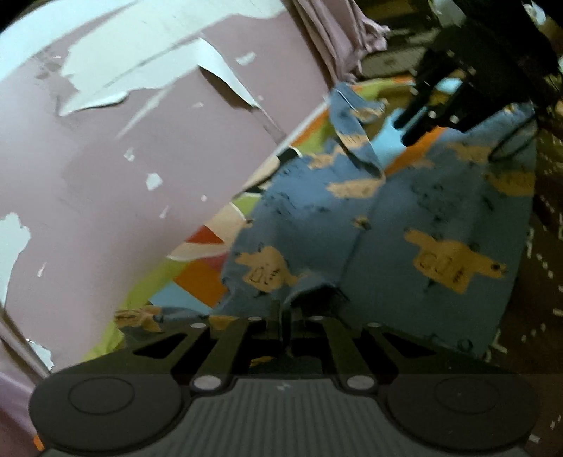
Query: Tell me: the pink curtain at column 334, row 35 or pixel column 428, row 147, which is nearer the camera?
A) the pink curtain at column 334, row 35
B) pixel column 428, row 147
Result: B)
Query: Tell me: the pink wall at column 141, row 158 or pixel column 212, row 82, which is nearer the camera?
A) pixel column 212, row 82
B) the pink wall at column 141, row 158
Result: B)
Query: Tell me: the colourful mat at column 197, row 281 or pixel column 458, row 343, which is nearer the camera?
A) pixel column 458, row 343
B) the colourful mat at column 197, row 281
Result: A)
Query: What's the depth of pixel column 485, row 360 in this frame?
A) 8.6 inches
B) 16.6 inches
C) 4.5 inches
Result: C)
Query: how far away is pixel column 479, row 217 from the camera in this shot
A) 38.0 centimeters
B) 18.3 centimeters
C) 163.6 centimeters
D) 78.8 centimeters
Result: B)
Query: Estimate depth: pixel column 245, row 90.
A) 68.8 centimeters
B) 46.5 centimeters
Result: B)
